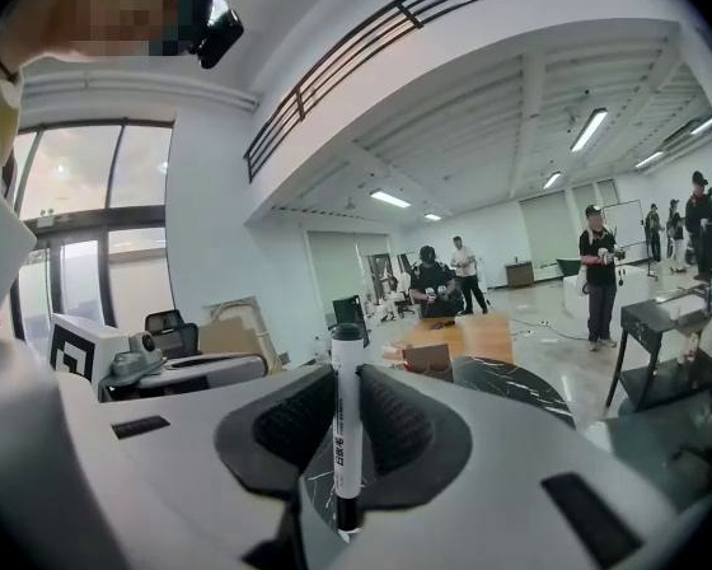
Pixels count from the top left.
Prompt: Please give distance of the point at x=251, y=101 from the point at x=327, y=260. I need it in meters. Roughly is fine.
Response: Straight line: 4.01 m.

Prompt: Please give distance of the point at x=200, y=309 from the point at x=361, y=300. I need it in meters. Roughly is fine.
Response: Straight line: 3.94 m.

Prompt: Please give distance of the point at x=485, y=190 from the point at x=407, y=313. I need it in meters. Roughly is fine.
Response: Straight line: 4.38 m.

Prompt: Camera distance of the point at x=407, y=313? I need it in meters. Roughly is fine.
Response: Around 6.28 m.

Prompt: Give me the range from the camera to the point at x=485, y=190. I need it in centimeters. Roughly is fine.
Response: The depth is 435 cm.

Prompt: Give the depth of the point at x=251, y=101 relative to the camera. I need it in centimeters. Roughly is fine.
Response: About 259 cm from the camera.

